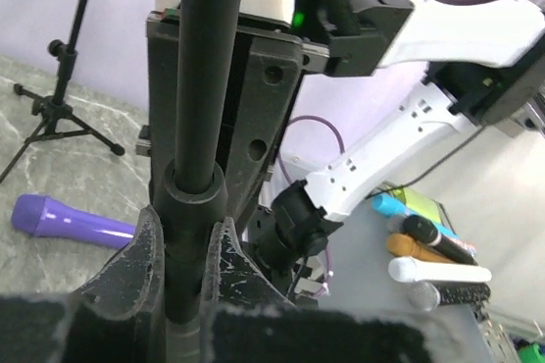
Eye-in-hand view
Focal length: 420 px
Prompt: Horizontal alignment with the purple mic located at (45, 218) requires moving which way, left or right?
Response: left

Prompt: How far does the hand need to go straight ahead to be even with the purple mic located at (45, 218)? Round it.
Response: 18 centimetres

